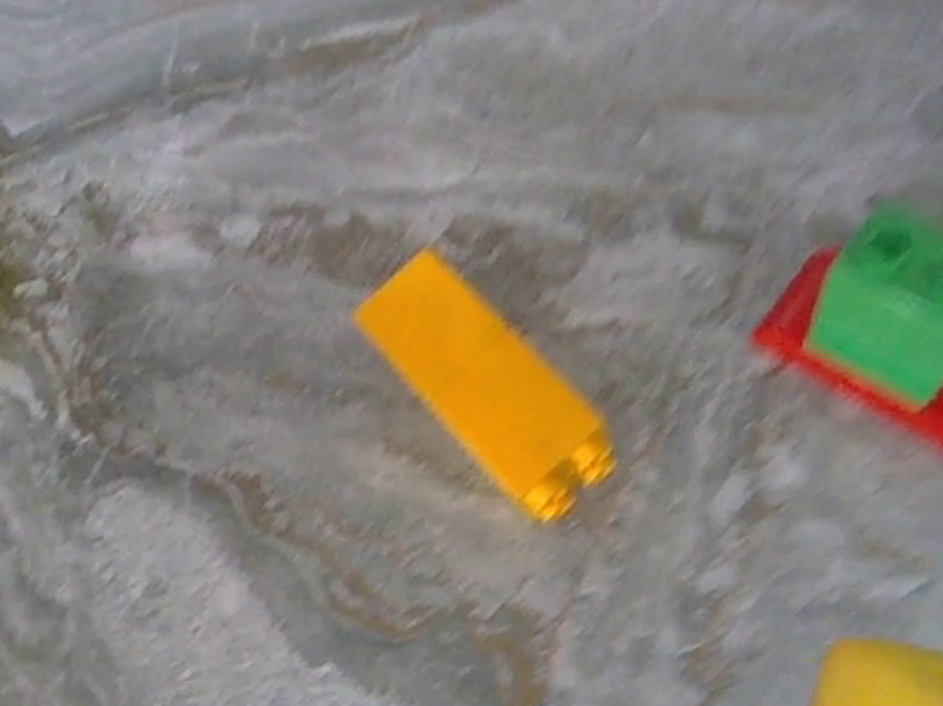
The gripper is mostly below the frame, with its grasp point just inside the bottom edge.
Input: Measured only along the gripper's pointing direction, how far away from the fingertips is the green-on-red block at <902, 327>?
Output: 11.3 centimetres.
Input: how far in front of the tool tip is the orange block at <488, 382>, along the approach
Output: 15.5 centimetres.
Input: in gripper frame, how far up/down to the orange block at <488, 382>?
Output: 4.4 centimetres down.
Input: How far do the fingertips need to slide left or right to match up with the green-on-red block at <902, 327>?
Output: 12.0 centimetres to the right.
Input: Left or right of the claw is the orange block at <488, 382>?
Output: Right.
